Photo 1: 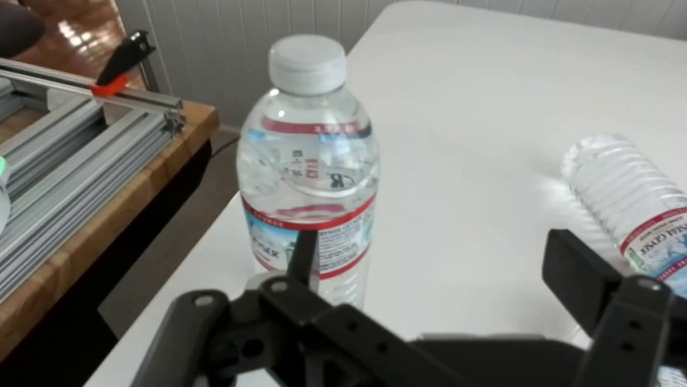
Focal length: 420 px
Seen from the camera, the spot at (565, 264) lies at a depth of 142 mm.
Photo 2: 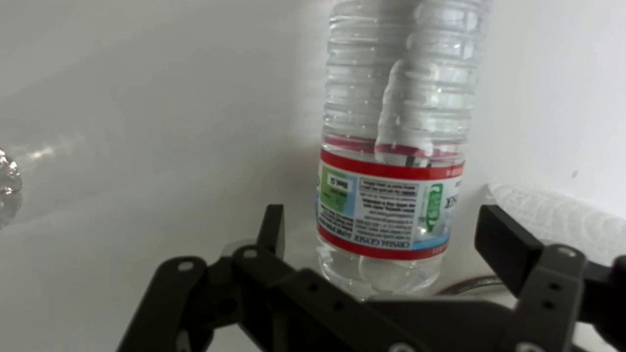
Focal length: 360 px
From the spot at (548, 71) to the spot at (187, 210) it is 214 mm.
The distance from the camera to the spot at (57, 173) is 206 mm.
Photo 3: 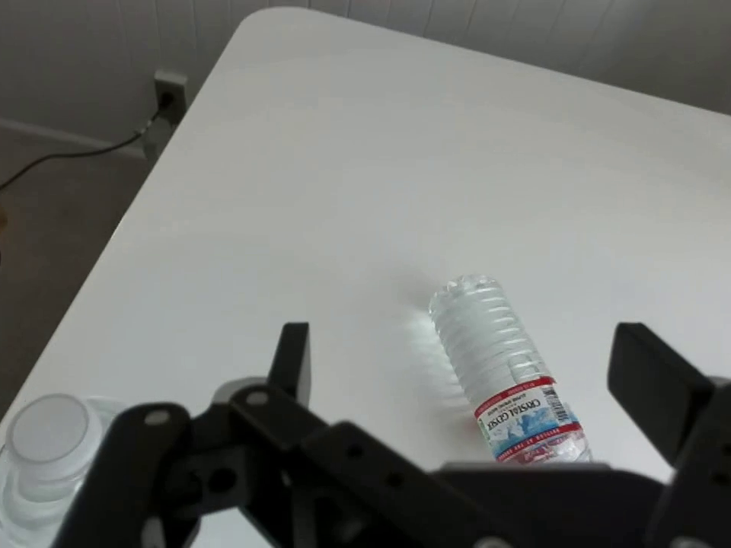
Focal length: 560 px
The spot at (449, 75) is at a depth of 719 mm.
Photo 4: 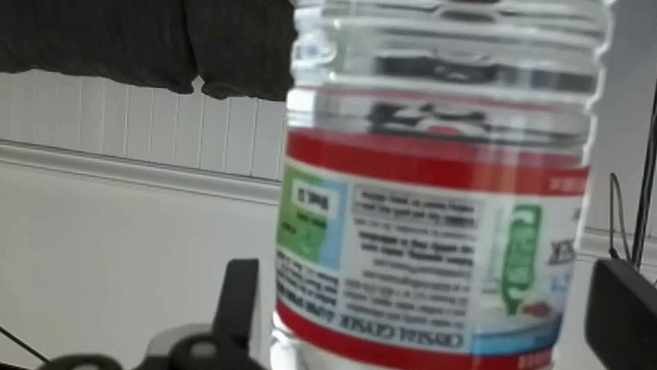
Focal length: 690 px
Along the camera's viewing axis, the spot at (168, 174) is 2019 mm out.
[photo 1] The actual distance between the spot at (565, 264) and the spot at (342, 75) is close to 104 mm.
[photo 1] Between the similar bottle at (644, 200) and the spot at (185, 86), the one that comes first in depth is the similar bottle at (644, 200).
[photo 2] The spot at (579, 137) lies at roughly 201 mm from the camera.
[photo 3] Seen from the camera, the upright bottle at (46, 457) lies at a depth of 183 mm.
